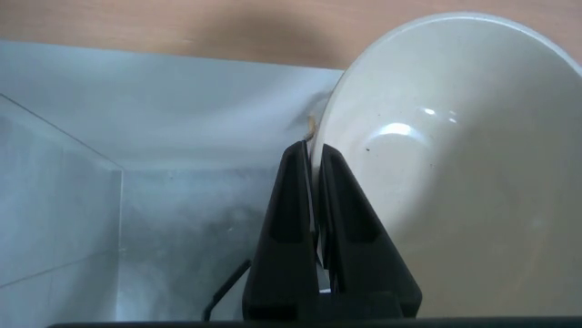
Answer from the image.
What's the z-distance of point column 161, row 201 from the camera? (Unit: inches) 35.6 inches
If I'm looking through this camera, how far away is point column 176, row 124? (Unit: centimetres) 42.1 centimetres
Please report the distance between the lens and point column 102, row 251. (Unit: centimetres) 73.6 centimetres
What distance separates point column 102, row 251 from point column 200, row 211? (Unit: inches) 11.1 inches
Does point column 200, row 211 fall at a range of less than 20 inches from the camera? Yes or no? no
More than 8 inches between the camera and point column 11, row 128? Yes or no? yes
